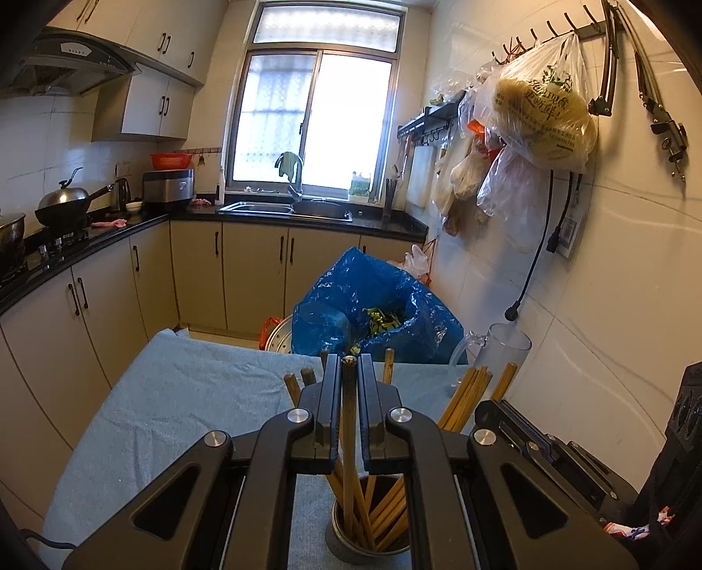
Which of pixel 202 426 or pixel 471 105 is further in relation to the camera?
pixel 471 105

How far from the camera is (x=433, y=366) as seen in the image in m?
0.511

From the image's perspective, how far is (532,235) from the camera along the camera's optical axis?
510 millimetres

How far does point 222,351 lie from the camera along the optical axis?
44.6cm

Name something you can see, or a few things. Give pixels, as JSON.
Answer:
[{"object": "wok", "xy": [66, 205]}, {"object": "window", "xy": [316, 114]}]

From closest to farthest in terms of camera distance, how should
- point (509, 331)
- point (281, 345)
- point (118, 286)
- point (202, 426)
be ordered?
point (202, 426)
point (509, 331)
point (281, 345)
point (118, 286)

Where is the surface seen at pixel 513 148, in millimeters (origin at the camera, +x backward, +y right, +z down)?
(-431, 346, -301)

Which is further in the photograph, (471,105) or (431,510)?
(471,105)

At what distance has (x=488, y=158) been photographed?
0.653 meters

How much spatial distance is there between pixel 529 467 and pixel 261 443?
74 mm

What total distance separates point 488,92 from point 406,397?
0.597m

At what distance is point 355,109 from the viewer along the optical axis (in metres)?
1.603

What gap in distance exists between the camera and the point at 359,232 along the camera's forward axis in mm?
1339

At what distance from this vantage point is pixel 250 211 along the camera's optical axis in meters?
1.356

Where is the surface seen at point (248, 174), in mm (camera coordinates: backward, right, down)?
(-1787, -758, -879)

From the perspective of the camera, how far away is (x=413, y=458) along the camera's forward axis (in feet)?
0.194

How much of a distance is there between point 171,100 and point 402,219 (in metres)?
1.789

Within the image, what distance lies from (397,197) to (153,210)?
1550 millimetres
